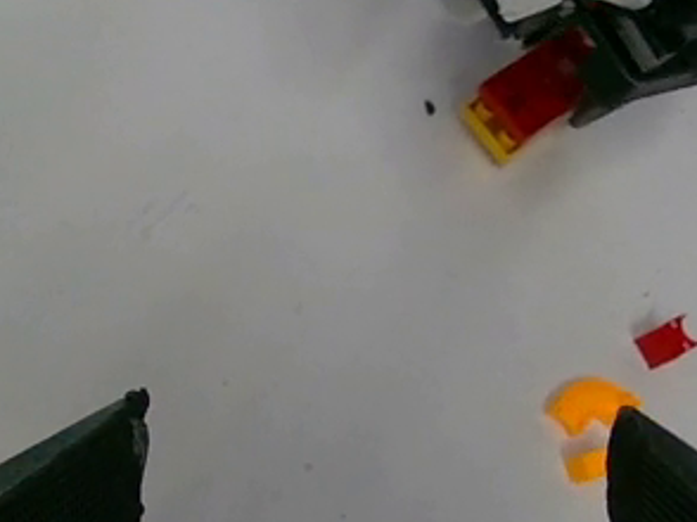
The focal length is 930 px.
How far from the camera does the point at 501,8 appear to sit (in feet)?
0.92

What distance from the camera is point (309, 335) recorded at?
0.37m

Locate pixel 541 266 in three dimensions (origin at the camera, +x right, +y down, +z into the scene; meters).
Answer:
(0.088, 0.003, 0.419)

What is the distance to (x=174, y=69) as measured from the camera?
1.314 ft

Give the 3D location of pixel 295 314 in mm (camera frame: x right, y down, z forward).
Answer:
(-21, 22, 376)

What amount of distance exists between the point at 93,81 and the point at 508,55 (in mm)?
197

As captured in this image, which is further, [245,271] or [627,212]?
[627,212]

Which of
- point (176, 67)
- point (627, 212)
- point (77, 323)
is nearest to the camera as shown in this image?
point (77, 323)

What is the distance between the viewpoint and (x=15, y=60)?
380 mm

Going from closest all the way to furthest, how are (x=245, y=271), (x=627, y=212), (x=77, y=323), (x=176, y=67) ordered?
(x=77, y=323) < (x=245, y=271) < (x=176, y=67) < (x=627, y=212)

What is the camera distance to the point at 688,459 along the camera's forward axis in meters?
0.12

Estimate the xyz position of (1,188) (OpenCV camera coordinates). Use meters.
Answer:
(-0.130, -0.027, 0.359)

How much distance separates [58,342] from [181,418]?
0.05 metres

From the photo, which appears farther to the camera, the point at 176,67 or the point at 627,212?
the point at 627,212

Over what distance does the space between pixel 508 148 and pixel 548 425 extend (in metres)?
0.12

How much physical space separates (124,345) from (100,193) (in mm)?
62

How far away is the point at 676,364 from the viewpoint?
1.386 feet

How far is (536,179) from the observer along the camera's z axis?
0.44 metres

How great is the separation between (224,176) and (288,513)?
0.456ft

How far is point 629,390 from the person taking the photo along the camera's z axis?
16.10 inches

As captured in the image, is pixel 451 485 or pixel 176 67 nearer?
pixel 451 485

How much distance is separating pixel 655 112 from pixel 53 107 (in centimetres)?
29.2

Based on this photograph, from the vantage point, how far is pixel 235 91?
1.329 ft
